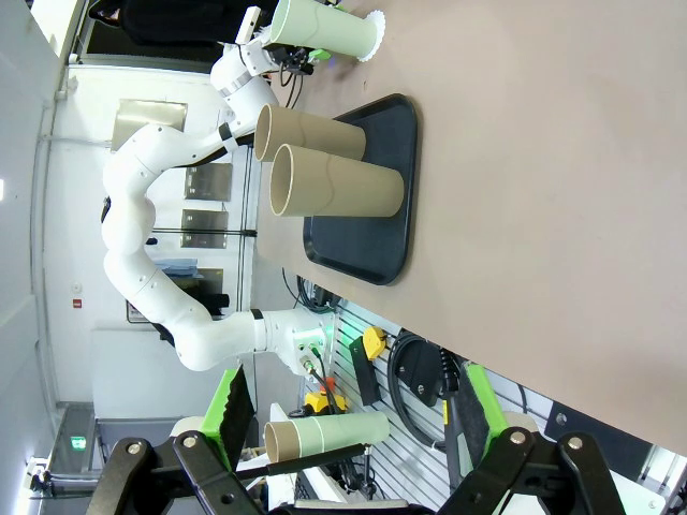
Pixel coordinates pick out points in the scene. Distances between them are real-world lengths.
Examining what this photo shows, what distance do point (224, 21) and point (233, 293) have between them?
9.783ft

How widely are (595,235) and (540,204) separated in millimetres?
63

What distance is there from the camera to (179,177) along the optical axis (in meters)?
3.841

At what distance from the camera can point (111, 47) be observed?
3.186m

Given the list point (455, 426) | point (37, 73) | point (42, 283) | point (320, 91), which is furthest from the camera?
point (42, 283)

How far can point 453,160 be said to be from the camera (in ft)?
1.366

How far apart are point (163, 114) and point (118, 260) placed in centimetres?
361.0

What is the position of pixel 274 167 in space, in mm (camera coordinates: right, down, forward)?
(-90, -129, 482)

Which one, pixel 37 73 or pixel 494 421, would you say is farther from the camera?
pixel 37 73

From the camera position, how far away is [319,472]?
3.004ft

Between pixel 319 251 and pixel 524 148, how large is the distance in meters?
0.468

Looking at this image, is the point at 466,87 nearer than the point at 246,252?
Yes

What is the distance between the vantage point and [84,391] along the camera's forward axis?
11.996 ft

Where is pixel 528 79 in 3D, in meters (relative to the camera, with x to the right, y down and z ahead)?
(0.178, -0.182, 0.314)

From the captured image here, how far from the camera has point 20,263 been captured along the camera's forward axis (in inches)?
107.11

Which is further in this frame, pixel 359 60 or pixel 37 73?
pixel 37 73

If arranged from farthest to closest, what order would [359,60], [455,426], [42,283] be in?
[42,283] > [359,60] > [455,426]

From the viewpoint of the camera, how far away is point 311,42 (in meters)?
0.527

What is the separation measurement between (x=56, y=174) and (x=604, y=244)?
4.487 m

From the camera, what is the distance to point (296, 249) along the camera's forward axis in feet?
2.735

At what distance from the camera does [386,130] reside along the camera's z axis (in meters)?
0.529

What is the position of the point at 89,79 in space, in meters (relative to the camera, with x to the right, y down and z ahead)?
(-2.724, -2.019, 3.162)

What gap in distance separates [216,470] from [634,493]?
1.536ft
